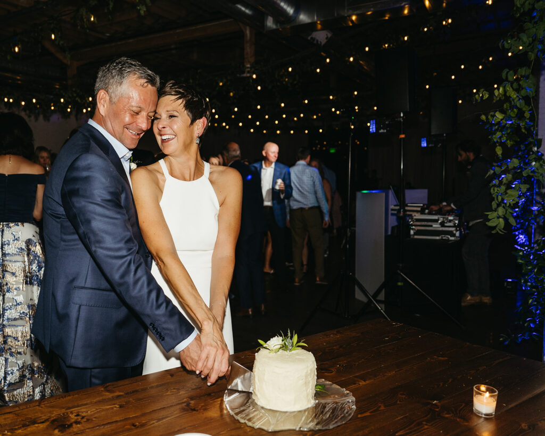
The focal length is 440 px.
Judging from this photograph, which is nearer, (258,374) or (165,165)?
(258,374)

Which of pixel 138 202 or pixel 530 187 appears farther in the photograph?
pixel 530 187

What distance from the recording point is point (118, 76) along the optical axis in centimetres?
150

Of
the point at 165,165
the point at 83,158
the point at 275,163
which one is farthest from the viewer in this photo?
the point at 275,163

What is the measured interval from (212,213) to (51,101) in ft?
30.7

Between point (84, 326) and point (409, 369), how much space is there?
3.37 ft

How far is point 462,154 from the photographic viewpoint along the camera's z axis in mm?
5359

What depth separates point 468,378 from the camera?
1282mm

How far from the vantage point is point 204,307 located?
1.46 m

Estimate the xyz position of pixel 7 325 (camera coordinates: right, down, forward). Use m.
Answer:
(-1.70, 0.68, 2.78)

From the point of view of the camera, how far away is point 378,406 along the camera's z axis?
1106 millimetres

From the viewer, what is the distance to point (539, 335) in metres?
2.55

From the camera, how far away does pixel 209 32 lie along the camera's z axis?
6.88 m

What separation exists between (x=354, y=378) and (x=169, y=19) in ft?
23.7

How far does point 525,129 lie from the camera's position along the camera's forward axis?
2512 millimetres

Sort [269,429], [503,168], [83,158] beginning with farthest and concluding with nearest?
[503,168] → [83,158] → [269,429]

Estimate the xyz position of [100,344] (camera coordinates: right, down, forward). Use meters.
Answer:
(-0.56, 0.41, 1.42)

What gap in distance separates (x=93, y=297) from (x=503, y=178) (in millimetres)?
2255

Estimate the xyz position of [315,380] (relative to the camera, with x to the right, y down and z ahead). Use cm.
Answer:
(11, 41, 109)

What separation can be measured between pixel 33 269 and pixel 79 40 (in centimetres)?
722

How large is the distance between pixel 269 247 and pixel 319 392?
5755 millimetres

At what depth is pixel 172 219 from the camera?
5.51ft

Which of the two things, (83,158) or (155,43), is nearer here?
(83,158)
